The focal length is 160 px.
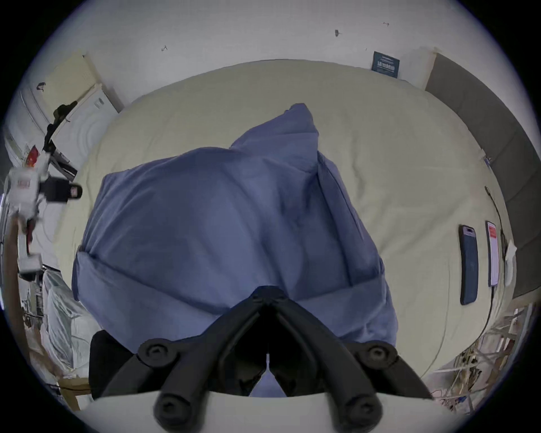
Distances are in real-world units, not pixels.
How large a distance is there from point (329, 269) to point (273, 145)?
171mm

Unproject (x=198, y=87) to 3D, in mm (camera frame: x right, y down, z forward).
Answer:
(-285, -510, 452)

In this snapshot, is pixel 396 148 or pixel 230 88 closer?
pixel 396 148

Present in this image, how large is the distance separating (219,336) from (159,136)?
45.9 cm

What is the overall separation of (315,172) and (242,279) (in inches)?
6.20

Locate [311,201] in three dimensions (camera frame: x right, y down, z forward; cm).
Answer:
(4.9, -1.9, 19.0)

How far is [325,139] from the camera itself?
9.64 inches

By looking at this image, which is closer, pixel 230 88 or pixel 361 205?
pixel 361 205

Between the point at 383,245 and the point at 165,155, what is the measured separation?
1.374ft

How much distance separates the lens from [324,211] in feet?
0.604

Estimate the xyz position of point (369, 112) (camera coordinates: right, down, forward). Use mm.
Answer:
(229, -241, 273)

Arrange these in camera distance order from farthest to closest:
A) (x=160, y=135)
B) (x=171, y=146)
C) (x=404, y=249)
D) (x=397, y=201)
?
(x=160, y=135), (x=171, y=146), (x=397, y=201), (x=404, y=249)

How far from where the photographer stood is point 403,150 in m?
0.222

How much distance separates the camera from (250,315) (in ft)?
0.233

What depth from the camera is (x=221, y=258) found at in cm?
17.4

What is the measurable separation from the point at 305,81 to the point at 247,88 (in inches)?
6.88

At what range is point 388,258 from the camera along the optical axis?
16.3 centimetres

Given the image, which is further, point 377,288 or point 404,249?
point 404,249

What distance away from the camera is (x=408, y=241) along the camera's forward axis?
16.5 cm

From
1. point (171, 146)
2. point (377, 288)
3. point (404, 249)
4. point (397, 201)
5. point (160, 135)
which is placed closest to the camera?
point (377, 288)

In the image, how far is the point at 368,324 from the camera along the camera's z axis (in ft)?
0.415

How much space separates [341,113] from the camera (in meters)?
0.275

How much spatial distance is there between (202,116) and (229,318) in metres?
0.417
